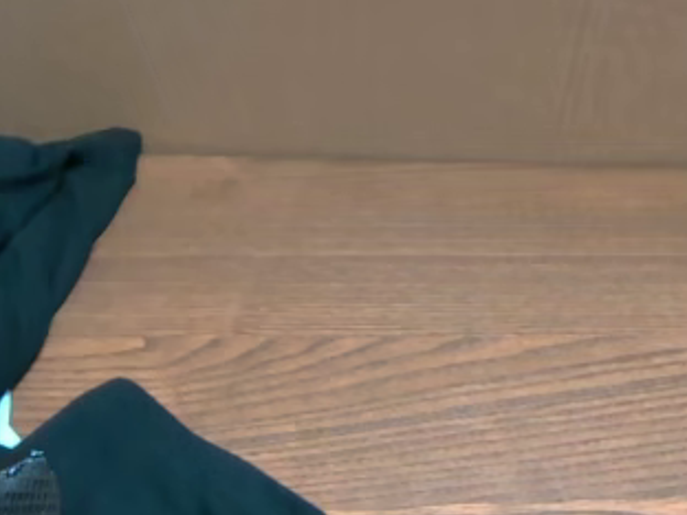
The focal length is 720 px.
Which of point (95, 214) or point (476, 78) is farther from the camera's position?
point (476, 78)

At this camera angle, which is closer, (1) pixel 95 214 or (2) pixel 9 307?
(2) pixel 9 307

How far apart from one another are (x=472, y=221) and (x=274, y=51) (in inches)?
8.21

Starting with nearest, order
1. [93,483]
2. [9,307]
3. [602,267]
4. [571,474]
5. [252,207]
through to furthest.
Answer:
[93,483]
[571,474]
[9,307]
[602,267]
[252,207]

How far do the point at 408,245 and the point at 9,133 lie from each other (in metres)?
0.36

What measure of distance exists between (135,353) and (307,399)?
0.10 m

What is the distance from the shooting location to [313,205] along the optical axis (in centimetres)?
55.0

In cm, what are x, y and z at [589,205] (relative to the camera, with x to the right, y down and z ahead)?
(20.0, -4.2, 56.7)

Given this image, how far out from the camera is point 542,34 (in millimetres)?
566

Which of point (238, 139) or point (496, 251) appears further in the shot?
point (238, 139)

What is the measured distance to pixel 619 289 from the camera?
460mm

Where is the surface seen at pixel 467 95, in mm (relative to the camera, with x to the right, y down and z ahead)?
(106, -137, 598)

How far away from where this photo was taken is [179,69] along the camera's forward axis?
1.916ft

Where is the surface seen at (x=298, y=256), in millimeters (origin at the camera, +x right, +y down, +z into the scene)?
(-29, -1, 484)

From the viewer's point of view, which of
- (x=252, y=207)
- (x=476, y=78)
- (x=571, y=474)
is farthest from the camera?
(x=476, y=78)

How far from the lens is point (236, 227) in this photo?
1.688 ft

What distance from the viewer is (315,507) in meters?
0.30

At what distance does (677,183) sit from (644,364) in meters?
0.28

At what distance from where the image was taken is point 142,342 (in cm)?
40.0

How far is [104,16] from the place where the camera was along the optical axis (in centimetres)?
55.9

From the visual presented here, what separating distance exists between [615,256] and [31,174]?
41.7 cm

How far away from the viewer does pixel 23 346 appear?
0.38m

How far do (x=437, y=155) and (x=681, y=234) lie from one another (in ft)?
0.71
